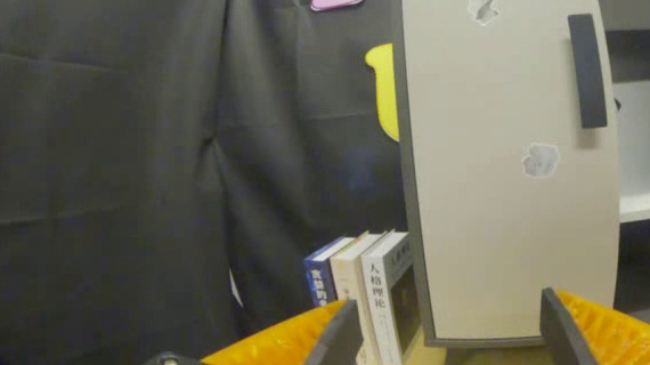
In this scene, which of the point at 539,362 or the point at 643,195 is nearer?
the point at 643,195

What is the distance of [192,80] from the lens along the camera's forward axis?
106.8 cm

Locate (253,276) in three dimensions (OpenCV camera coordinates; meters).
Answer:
(-0.279, 0.391, 1.300)

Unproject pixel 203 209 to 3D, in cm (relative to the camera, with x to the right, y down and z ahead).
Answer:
(-39.3, 10.6, 112.6)

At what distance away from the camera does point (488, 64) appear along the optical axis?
38.1 centimetres

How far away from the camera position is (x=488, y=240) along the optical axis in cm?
43.4

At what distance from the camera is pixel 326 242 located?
3.945 ft

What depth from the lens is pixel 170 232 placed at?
100.9cm

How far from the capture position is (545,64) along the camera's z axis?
0.346 m

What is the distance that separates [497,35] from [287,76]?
82.6 centimetres

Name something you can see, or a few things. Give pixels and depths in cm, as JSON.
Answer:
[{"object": "black handle", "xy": [588, 72], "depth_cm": 29.6}]

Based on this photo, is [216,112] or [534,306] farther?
[216,112]

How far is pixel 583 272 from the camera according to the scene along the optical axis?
14.96 inches

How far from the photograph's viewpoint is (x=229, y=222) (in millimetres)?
1268

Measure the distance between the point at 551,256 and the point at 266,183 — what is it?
939mm

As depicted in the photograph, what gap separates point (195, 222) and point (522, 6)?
3.493 ft

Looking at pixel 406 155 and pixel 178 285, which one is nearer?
pixel 406 155

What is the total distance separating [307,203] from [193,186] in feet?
1.214
